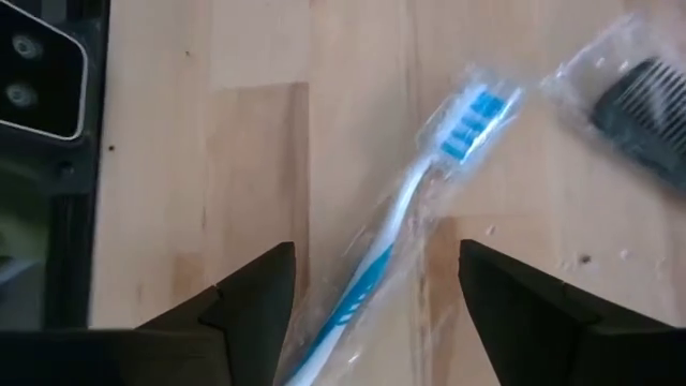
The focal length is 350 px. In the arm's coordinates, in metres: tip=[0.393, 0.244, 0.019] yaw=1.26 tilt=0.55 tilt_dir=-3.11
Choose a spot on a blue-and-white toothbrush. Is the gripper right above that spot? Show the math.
Blue-and-white toothbrush: pixel (371, 266)
Where the gripper would land: (388, 251)
Error right in the picture ≈ -0.006 m
Error up in the picture ≈ -0.005 m
Picture right, in the arm's axes = (cos(yaw), sin(yaw)) = (cos(1.26), sin(1.26)) = (0.306, 0.952)
Picture up, in the arm's axes = (-sin(yaw), cos(yaw)) = (-0.952, 0.306)
Move = error right × picture right + error up × picture up = -0.006 × (0.306, 0.952) + (-0.005) × (-0.952, 0.306) = (0.003, -0.007) m
Target = tip + move = (0.393, 0.244) + (0.003, -0.007) = (0.396, 0.237) m
Length of the move = √(0.003² + (-0.007)²) = 0.008 m
Lined up (within 0.02 m)? 0.008 < 0.02, so yes
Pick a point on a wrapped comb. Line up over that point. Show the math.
Wrapped comb: pixel (643, 113)
Where the gripper would land: (388, 251)
Error right in the picture ≈ 0.090 m
Error up in the picture ≈ 0.048 m
Picture right, in the arm's axes = (cos(yaw), sin(yaw)) = (cos(1.26), sin(1.26)) = (0.306, 0.952)
Picture up, in the arm's axes = (-sin(yaw), cos(yaw)) = (-0.952, 0.306)
Move = error right × picture right + error up × picture up = 0.090 × (0.306, 0.952) + 0.048 × (-0.952, 0.306) = (-0.018, 0.100) m
Target = tip + move = (0.393, 0.244) + (-0.018, 0.100) = (0.375, 0.344) m
Length of the move = √((-0.018)² + 0.100²) = 0.102 m
Already lined up (within 0.02 m)? 0.102 ≥ 0.02, so no
